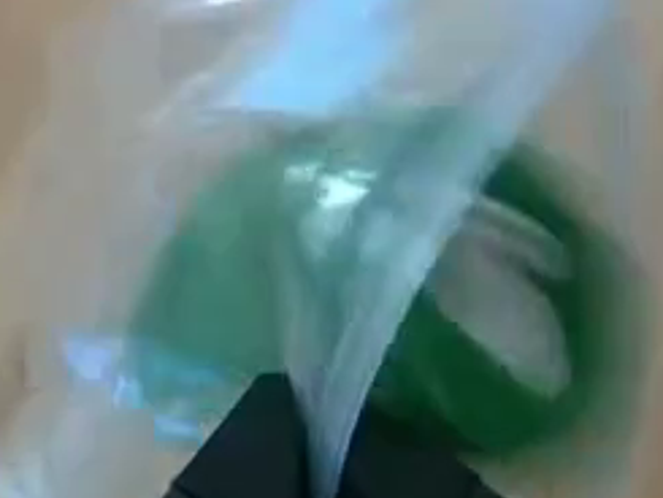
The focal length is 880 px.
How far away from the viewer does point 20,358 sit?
0.833 ft

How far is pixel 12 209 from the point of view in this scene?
265 mm

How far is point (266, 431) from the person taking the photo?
0.084 meters

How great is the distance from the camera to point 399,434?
0.278ft

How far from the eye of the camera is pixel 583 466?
12.48 inches

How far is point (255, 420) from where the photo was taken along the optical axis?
86 millimetres

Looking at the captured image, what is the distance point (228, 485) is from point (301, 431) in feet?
0.050

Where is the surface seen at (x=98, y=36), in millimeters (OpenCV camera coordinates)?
(-80, -73, 293)

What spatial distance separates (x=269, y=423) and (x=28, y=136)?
8.52 inches

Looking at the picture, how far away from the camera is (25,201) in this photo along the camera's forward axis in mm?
268

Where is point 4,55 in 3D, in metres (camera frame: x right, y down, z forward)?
(-0.108, -0.064, 0.278)

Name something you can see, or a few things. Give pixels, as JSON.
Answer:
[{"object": "clear plastic bag", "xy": [418, 58]}, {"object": "green bandage roll", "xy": [447, 382]}]

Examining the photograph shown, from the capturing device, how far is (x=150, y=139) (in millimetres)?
267
